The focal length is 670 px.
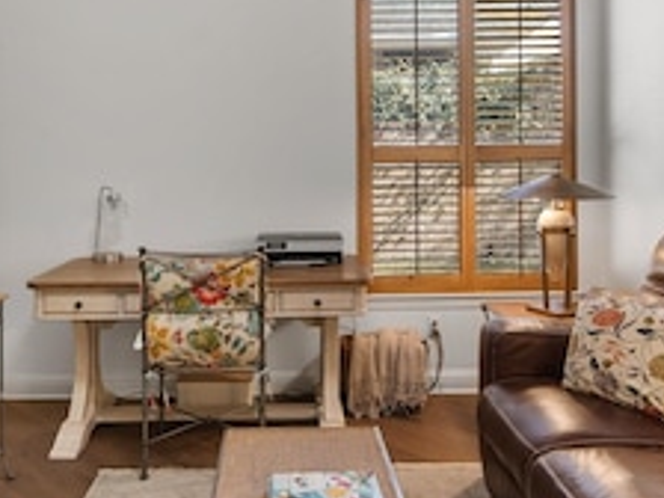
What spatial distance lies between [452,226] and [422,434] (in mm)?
1140

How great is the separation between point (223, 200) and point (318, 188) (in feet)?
1.71

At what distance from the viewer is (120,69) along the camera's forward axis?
3.50 meters

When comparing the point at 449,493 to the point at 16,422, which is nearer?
the point at 449,493

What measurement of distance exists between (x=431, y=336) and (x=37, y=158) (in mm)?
2353

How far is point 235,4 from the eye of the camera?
3.48m

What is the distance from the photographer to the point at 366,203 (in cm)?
372

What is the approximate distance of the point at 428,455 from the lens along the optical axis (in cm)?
306

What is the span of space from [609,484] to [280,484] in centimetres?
82

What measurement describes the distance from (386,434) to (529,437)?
127cm

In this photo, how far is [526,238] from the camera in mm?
3804

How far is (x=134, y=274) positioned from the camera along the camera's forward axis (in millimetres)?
3166

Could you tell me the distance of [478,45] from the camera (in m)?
3.65

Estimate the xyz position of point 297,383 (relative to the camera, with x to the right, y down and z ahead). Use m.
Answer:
(-0.20, 0.70, 3.72)

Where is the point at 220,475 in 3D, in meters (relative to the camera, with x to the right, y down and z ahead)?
(-0.32, 0.61, 1.92)

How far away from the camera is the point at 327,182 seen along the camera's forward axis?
3.65m

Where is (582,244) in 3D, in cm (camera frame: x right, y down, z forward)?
(138, -5, 380)

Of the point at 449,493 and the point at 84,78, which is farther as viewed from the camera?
the point at 84,78

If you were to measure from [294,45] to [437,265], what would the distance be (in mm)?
1446

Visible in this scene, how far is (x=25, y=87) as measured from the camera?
3.46 meters
